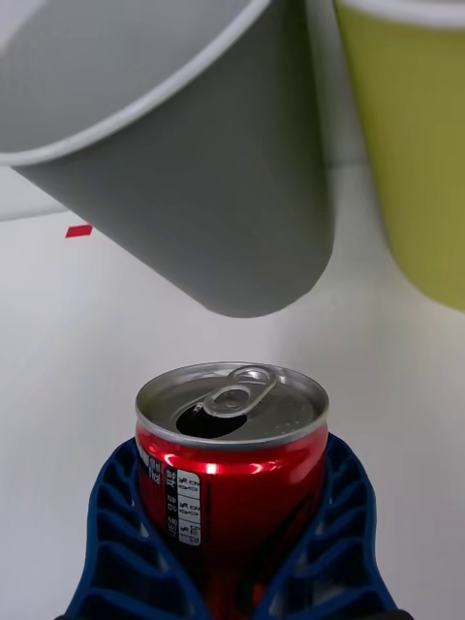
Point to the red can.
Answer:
[230,454]

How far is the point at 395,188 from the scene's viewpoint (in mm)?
209

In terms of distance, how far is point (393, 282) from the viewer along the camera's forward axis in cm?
31.8

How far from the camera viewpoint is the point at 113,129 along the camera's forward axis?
0.148m

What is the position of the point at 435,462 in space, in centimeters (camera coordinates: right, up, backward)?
(13.9, -10.1, -25.4)

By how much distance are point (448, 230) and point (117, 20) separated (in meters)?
0.270

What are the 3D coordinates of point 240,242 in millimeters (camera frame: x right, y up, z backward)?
(8, 46, -247)

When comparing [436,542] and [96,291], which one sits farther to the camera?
[96,291]

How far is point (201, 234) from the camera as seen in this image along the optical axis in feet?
0.756

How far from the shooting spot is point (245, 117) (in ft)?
0.564

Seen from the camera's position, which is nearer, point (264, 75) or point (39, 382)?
point (264, 75)

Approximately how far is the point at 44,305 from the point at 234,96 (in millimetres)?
397

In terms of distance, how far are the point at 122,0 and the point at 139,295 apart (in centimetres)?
25.6

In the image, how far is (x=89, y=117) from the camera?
0.299 m

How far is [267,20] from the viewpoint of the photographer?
0.149 m

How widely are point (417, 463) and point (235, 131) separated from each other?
240 millimetres

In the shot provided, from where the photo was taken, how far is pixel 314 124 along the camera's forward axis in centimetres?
22.9

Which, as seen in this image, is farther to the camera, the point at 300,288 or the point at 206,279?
the point at 300,288
